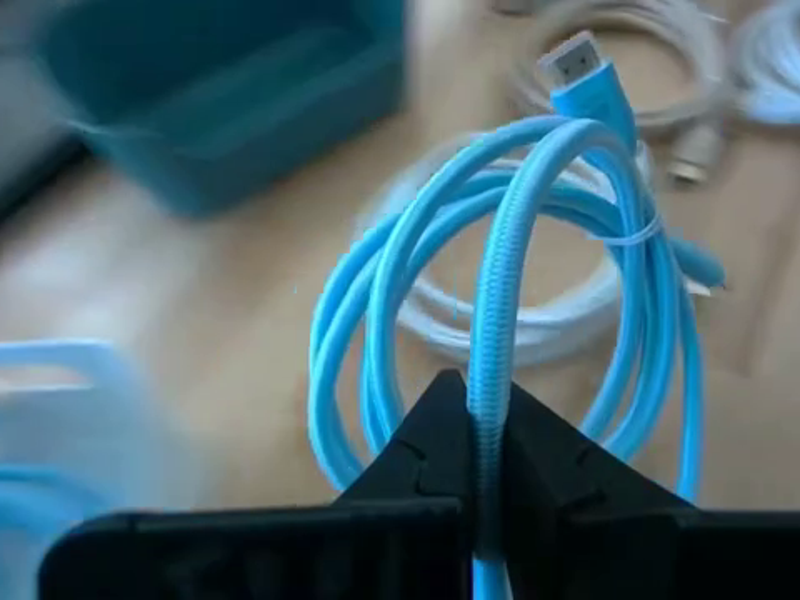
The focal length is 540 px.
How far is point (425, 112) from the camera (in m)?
0.36
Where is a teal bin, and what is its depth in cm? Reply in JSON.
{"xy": [214, 89], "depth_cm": 38.5}
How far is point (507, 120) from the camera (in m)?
0.35
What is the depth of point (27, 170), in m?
0.34
